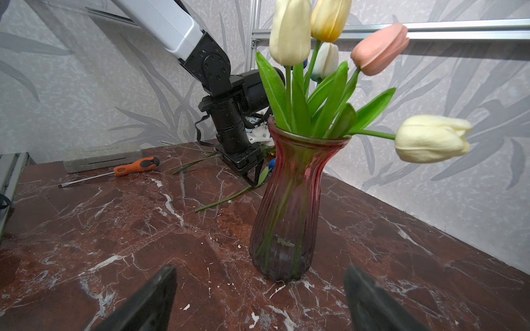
If a tool must reach the vase from the side not facing the pink tulip at x=381, y=46, is that right or left, from the camera's view?
Answer:
Left
Drawing a vertical divider line midway between the pink tulip at x=381, y=46 and the vase, which side of it is the vase on, left or right?
Answer:
Left
Trimming the image from the bottom edge upward, which of the vase or the pink tulip at x=381, y=46 stays visible longer?
Answer:
The pink tulip
With equal real widths, which would appear narrower in the image: the vase or the cream tulip at x=431, y=140?
Answer:
The vase
